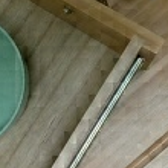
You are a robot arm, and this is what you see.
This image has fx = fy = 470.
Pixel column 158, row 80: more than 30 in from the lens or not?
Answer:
nope
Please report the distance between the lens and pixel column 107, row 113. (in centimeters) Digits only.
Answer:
34.5
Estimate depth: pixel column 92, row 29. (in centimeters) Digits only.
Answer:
37.9
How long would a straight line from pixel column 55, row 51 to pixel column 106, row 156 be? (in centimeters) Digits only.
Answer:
10.4
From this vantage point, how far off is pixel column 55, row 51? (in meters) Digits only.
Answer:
0.420
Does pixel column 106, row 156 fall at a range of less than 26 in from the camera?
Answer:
yep
